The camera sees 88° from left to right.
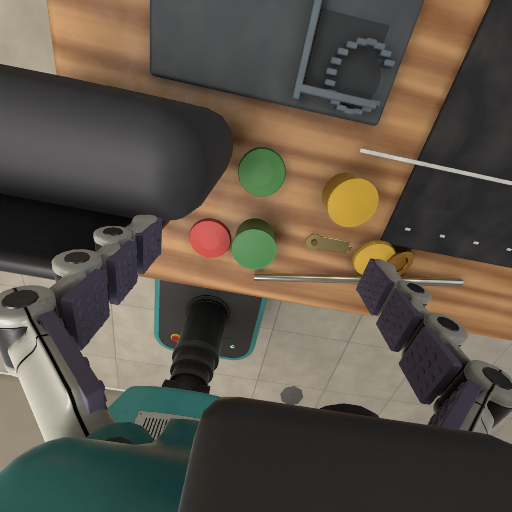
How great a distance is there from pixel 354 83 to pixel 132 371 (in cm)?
190.6

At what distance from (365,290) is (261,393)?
1.848m

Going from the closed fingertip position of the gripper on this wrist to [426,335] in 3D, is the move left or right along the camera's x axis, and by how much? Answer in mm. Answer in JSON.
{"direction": "right", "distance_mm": 59}

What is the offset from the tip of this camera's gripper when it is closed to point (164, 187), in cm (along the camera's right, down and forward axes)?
(-6.1, -4.1, 1.0)

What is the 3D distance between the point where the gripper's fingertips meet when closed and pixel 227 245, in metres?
0.265

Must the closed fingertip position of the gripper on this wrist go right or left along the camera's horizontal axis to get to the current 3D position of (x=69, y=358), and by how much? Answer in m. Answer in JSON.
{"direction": "left", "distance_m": 0.049}

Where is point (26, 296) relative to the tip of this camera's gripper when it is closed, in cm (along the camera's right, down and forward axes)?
(-6.9, 1.2, -7.6)

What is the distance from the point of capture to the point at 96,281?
8.8 cm

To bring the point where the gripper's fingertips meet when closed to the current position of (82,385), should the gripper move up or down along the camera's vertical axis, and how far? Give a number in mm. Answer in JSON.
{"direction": "down", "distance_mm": 28}

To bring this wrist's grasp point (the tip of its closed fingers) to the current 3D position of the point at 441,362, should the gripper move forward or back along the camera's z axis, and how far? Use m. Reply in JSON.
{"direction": "back", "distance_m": 0.060}

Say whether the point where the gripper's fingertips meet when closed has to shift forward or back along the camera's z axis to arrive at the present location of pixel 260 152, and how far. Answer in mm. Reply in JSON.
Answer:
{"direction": "forward", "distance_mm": 194}

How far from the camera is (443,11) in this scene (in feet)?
0.921

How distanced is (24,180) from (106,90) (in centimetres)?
7.4

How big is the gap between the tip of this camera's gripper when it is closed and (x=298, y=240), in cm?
27.0

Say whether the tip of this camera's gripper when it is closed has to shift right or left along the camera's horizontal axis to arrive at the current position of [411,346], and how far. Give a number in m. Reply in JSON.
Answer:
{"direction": "right", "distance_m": 0.057}

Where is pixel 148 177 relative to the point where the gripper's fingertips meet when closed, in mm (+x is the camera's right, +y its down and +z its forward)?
(-68, -46, 5)

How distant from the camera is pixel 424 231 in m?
0.392

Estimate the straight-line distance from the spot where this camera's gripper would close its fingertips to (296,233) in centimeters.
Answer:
26.5

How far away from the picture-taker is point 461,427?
0.216ft

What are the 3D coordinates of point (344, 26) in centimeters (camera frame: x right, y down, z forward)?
(9.3, -24.2, 27.6)
